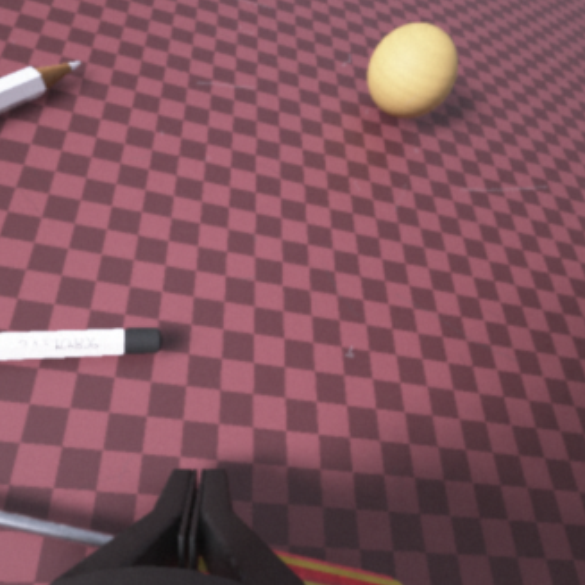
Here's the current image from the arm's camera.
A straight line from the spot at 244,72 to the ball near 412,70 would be 3 inches long.
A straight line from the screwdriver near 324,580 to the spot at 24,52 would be 9 inches long.
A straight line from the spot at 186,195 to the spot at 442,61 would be 5 inches long.
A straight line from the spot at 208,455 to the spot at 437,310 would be 4 inches long.
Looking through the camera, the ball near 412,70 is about 9 inches away.
